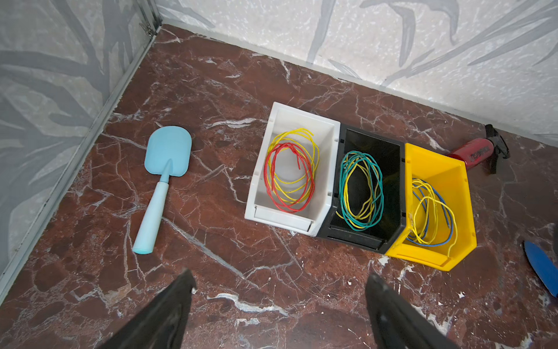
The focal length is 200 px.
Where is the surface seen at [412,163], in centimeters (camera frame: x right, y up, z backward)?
(26.2, 1.8, -37.9)

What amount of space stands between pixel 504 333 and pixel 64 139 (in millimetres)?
855

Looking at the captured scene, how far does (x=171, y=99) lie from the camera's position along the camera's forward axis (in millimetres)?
389

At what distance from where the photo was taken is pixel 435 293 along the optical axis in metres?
0.353

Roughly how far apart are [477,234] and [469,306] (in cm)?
13.6

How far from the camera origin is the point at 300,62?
19.13 inches

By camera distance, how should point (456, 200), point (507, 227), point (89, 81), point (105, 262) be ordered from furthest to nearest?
point (507, 227) > point (89, 81) > point (456, 200) > point (105, 262)

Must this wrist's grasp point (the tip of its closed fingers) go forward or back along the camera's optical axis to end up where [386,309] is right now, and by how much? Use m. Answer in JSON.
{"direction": "back", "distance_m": 0.019}

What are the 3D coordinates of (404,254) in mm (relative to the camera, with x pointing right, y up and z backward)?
(214, -128, -331)

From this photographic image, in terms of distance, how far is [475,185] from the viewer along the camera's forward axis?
444mm

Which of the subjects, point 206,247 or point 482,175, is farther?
point 482,175

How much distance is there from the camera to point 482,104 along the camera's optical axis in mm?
511

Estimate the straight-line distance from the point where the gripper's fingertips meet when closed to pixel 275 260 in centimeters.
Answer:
24.9

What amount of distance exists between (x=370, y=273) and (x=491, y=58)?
49.2 cm

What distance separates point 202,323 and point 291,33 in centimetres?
55.1

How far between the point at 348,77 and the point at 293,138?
0.904 ft

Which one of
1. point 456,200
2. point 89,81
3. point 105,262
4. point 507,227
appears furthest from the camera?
point 507,227

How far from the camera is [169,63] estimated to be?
1.361ft

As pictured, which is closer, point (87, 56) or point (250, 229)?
point (250, 229)

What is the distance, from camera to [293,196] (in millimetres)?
358

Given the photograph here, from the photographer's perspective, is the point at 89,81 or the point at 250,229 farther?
the point at 89,81

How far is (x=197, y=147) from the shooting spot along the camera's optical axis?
1.203 ft

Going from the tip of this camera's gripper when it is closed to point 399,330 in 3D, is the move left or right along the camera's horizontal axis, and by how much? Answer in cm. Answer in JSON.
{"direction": "right", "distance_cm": 4.3}

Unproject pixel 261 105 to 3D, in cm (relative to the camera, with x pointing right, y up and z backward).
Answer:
(-3.5, 13.6, -41.8)

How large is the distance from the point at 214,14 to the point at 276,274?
20.85 inches

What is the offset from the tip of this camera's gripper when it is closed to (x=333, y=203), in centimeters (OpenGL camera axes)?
(8.3, 1.0, -19.7)

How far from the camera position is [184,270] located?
11.91 inches
